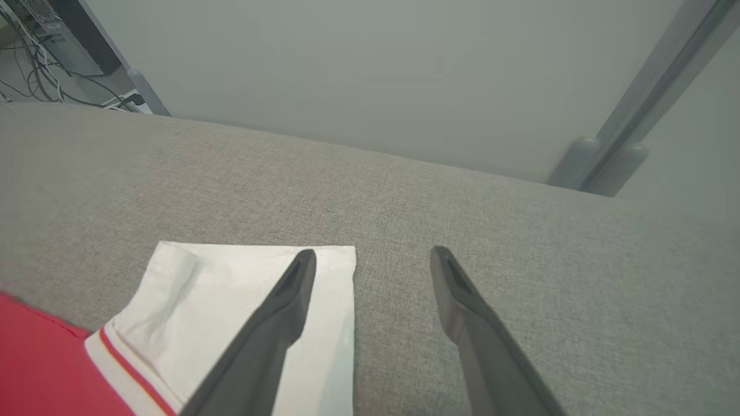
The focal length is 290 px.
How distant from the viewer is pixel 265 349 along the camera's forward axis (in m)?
0.069

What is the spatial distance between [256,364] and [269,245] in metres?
0.144

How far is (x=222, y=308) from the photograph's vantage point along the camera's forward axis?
175 mm

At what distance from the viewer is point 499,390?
6.0cm

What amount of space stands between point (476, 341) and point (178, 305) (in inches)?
7.26

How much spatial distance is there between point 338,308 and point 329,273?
24mm

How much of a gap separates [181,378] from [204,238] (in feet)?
0.325

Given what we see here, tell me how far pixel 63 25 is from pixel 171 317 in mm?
1152

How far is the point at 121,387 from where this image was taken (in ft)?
0.499

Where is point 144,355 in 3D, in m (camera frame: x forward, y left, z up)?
(0.161, 0.131, -0.073)

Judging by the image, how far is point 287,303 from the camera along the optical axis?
82mm

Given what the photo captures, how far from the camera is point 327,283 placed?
6.92 inches

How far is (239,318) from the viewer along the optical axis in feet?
0.558

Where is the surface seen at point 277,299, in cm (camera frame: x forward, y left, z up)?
(8.2, 2.7, -2.0)

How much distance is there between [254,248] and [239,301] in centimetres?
3.9

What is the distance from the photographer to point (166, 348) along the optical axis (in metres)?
0.163

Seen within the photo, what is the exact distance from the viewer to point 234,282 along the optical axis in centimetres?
18.5

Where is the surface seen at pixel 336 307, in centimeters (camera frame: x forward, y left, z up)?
(16.6, 2.0, -4.5)
